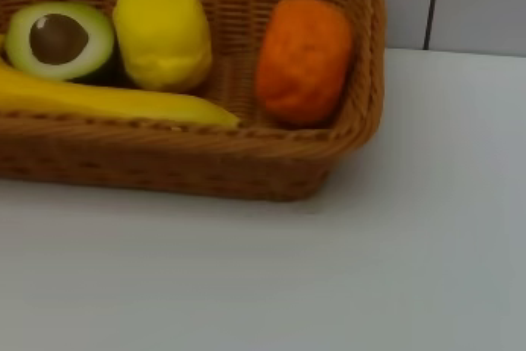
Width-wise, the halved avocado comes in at 2.7 inches.
